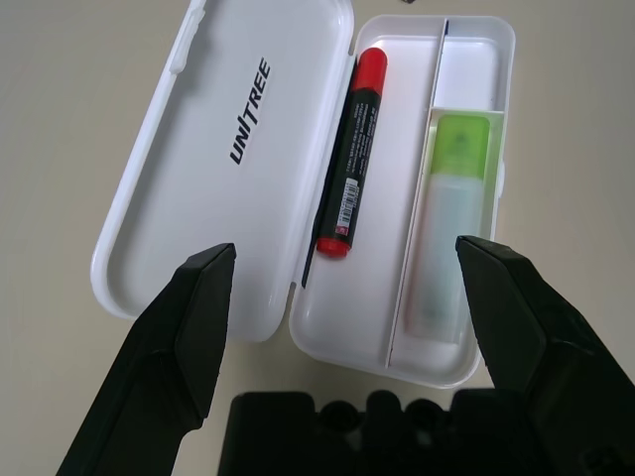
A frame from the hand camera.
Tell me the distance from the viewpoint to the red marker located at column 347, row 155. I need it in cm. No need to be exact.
It's roughly 20 cm from the lens.
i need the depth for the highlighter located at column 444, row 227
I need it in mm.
Looks like 187 mm.
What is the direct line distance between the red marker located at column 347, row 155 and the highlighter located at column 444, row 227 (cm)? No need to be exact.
My estimate is 6 cm.
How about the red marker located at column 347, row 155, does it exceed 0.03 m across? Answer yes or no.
No
